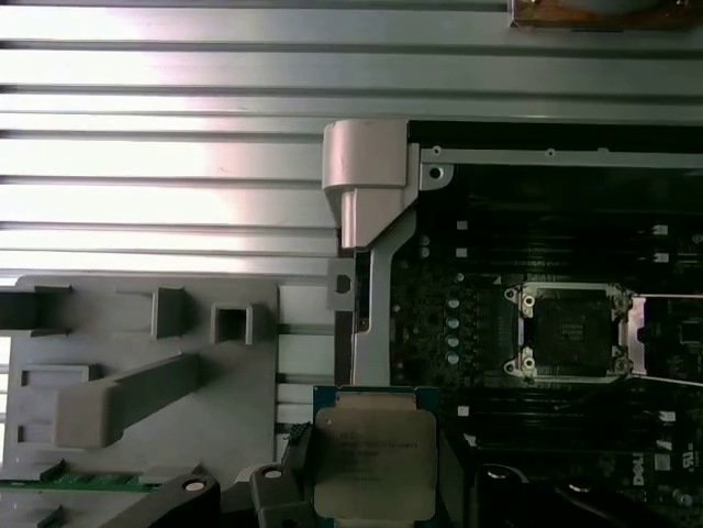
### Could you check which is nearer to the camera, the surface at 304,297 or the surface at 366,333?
surface at 366,333

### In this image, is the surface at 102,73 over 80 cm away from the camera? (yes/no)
no

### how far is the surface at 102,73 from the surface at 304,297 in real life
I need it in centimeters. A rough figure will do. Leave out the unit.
26

